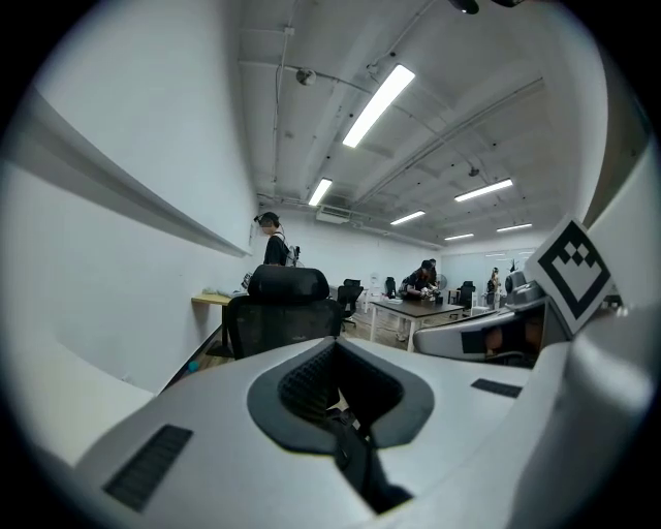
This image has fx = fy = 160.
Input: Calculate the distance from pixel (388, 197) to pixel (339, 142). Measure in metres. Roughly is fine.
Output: 2.4
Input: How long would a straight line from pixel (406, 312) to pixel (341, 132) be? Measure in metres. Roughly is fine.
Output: 2.7
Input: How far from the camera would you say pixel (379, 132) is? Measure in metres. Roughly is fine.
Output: 2.0
